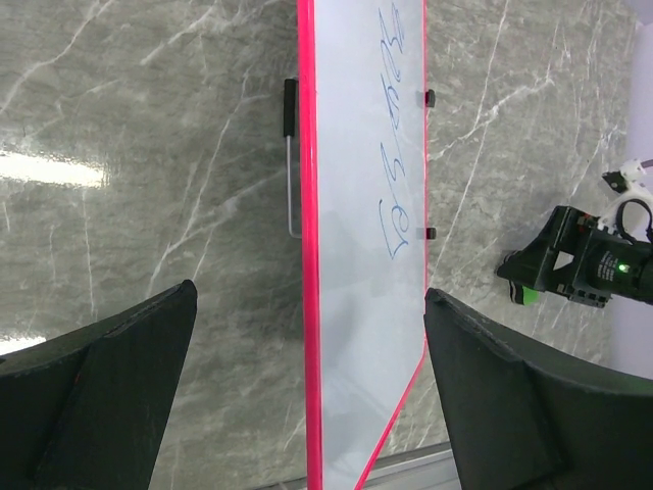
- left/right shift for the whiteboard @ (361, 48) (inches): right: 1.0
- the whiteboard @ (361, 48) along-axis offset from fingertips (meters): 0.148
